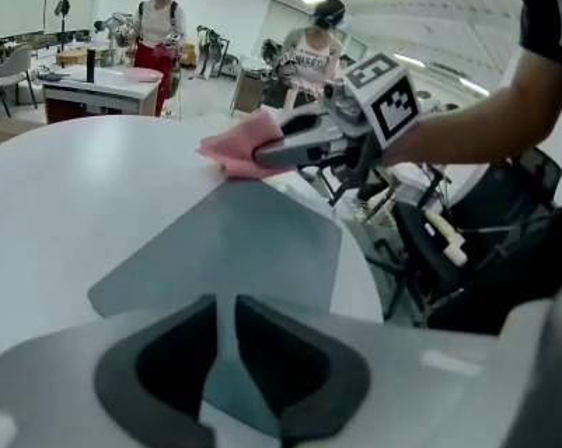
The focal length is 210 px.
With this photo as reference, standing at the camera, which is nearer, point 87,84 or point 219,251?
point 219,251

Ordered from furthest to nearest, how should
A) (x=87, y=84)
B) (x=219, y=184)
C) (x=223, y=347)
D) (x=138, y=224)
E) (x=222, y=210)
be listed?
(x=87, y=84), (x=219, y=184), (x=222, y=210), (x=138, y=224), (x=223, y=347)

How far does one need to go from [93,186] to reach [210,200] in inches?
5.22

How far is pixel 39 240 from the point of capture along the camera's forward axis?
0.10 meters

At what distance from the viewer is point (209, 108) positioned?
309.7 centimetres

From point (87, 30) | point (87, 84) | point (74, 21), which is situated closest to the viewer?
point (87, 84)

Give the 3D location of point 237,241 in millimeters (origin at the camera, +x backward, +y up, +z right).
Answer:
(-193, -17, -39)

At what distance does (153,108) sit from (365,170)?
1373mm

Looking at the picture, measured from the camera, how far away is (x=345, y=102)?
0.22 m

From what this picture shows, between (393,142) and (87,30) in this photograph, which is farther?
(87,30)

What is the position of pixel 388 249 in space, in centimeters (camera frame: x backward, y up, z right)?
(-165.8, -21.3, 84.2)

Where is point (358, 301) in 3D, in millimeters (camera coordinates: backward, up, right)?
(-236, -86, 86)

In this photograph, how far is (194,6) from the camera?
10.839 feet

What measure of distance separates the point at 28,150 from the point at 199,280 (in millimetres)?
282

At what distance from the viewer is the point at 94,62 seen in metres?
0.57

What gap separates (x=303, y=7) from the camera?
4.01 m

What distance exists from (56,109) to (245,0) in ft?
19.22

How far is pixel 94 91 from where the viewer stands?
656 mm

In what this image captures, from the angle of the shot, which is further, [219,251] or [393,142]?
[393,142]

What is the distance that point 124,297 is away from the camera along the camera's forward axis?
111 millimetres

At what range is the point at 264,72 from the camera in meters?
2.79

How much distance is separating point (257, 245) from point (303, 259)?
0.169ft

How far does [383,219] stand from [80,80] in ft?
9.00
